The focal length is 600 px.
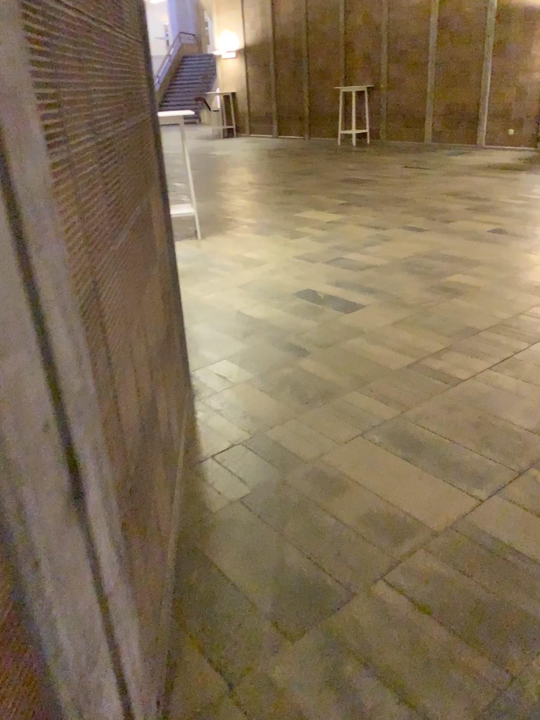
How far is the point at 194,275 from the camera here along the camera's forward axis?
4816mm

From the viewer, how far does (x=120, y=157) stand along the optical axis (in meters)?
1.75

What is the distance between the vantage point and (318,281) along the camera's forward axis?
14.8ft

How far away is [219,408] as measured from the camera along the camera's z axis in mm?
2883

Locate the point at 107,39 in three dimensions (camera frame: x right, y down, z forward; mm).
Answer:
(-446, -861, 1643)

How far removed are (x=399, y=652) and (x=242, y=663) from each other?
0.42 m

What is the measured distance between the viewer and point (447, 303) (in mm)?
3982

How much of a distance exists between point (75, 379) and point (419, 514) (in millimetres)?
1523

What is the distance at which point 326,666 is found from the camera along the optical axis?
1.58 metres

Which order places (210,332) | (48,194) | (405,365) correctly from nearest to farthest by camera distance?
(48,194)
(405,365)
(210,332)

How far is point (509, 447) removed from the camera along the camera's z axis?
2.45m

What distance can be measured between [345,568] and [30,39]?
5.37 ft

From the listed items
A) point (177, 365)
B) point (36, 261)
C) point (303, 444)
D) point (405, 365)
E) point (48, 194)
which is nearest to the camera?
point (36, 261)

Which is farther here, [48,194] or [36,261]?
[48,194]

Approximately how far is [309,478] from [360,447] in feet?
1.00

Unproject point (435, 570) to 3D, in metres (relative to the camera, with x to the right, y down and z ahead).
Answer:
(0.52, 0.68, 1.87)

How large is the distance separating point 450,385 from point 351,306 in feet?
3.92

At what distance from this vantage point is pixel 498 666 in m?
1.55

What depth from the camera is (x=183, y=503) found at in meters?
2.23

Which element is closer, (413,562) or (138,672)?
(138,672)

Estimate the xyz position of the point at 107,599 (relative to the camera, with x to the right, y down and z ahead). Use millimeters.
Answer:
(-300, 458, 1107)

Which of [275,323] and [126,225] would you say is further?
[275,323]

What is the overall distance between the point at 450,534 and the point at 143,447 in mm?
1070
